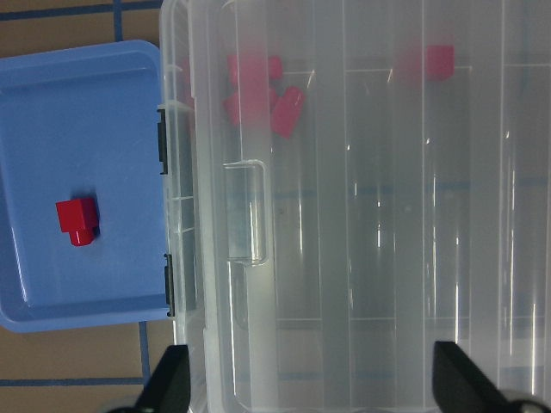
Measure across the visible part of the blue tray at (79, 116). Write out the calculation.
True size ≈ 33.0 cm
Edges: (76, 49), (83, 326)
Apparent size = √((83 - 76)² + (326 - 49)²) = 277 px
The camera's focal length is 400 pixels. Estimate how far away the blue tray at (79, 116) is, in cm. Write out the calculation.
Depth = focal length · true size / apparent size = 400 · 33.0 / 277 = 47.7 cm
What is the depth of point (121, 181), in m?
0.498
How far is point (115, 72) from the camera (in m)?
0.483
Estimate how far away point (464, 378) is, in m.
0.119
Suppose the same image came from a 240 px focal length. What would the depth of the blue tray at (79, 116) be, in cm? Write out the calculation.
Depth = focal length · true size / apparent size = 240 · 33.0 / 277 = 28.6 cm
